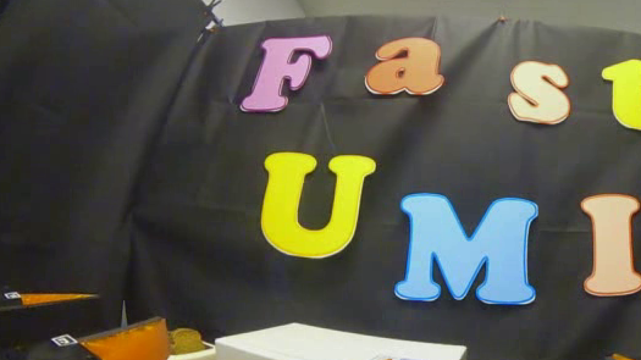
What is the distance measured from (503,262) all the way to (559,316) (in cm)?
20.6

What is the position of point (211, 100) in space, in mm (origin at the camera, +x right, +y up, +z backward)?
(-420, 314, -1381)

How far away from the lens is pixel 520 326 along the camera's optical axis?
767 millimetres

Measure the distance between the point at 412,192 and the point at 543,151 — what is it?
0.37m

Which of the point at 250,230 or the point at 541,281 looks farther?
the point at 250,230

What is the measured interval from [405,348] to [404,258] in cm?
29.9

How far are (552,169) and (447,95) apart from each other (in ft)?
1.27

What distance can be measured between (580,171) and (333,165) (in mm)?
672

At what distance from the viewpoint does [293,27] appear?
1428mm

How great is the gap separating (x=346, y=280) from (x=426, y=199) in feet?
1.04

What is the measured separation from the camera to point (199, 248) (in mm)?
1174

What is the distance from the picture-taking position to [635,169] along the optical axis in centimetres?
75.7

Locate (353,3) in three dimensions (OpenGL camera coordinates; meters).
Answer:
(0.123, 1.568, -2.849)

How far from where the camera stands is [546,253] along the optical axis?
796mm

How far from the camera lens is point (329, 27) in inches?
53.42

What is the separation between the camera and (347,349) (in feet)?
2.21

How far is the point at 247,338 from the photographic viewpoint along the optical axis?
27.40 inches

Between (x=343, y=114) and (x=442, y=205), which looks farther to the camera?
(x=343, y=114)

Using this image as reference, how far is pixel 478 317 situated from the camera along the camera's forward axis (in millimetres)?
819

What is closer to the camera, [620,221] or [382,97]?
[620,221]

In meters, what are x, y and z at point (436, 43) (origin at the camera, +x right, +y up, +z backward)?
(0.335, 0.501, -1.149)
